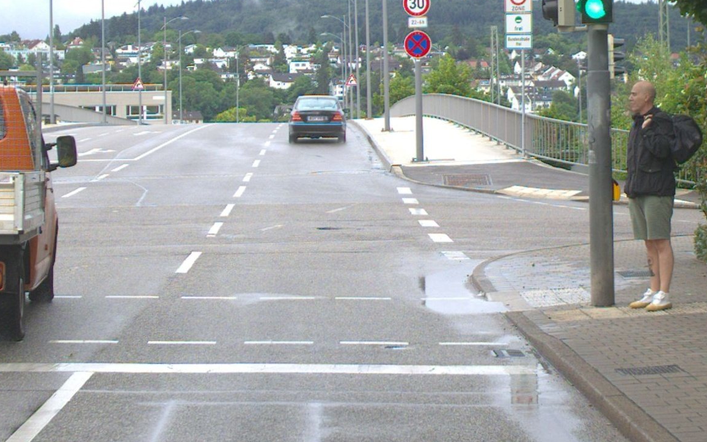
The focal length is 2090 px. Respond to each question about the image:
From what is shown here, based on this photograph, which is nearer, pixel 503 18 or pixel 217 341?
pixel 217 341

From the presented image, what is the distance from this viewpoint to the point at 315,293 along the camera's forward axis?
19.9 meters

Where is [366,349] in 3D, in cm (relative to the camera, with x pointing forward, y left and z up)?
(1487, -10, -91)

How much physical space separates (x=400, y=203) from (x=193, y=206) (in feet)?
11.8

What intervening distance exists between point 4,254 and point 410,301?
211 inches

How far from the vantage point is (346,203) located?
35457 mm

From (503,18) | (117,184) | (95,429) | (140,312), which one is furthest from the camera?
(503,18)

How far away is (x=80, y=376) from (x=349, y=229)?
1632cm

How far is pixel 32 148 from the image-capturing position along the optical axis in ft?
52.8

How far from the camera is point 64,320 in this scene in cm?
1706

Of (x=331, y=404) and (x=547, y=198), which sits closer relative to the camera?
(x=331, y=404)

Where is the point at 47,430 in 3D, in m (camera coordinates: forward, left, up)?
(10.85, 1.58, -1.07)

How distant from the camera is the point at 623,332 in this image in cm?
1531

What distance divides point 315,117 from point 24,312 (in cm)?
4626

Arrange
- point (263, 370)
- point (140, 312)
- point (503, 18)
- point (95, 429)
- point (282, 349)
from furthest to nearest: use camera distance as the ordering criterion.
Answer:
1. point (503, 18)
2. point (140, 312)
3. point (282, 349)
4. point (263, 370)
5. point (95, 429)

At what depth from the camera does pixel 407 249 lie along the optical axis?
26217 millimetres

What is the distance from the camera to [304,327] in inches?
649

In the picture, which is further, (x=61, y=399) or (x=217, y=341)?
(x=217, y=341)

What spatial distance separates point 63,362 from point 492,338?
339cm

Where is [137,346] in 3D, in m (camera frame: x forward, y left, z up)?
(15.06, 1.55, -0.90)

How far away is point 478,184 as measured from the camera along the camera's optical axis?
41.3 m

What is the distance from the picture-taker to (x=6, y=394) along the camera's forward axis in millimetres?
12422

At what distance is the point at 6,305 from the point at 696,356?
15.7 ft
